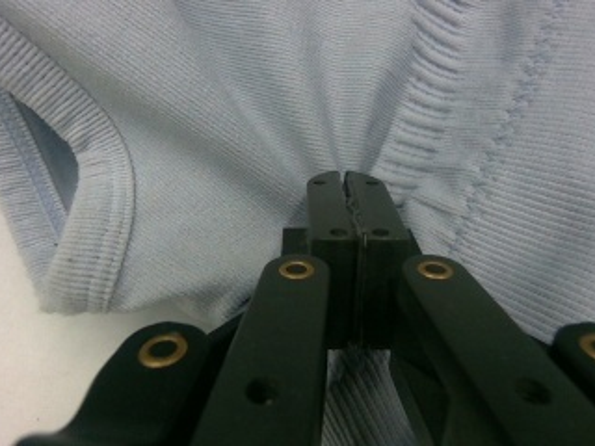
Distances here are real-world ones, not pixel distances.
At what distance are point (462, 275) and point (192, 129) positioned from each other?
0.072 meters

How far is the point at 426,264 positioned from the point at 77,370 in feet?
0.322

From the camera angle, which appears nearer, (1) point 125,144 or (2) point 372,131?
(1) point 125,144

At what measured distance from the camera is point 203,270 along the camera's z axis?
0.331 ft

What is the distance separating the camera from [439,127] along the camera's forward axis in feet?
0.413

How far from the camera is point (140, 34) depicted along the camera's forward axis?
0.328 feet

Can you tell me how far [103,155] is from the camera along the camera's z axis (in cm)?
10.4

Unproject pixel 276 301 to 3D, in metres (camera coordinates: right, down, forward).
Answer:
(-0.003, 0.013, 0.067)

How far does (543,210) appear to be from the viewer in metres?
0.105

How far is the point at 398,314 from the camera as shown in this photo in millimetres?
80

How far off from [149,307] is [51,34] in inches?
2.65

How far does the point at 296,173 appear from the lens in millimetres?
116

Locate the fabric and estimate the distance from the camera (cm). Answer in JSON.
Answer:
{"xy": [346, 138], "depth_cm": 12.2}

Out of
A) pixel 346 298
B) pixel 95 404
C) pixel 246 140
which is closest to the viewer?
pixel 95 404

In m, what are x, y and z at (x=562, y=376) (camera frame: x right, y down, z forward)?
(0.035, 0.020, 0.051)

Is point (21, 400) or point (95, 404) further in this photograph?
point (21, 400)

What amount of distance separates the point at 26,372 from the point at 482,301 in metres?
0.120

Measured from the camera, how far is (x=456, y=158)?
0.124m
